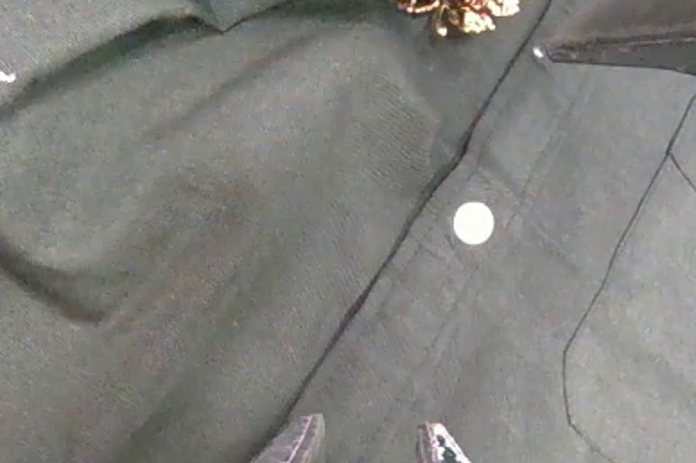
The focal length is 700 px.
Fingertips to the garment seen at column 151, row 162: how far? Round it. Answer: 0.08 metres
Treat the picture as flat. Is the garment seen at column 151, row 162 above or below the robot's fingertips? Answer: above
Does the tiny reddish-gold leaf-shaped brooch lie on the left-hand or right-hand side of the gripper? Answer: right
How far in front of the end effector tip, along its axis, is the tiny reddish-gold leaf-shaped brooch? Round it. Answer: 0.12 metres
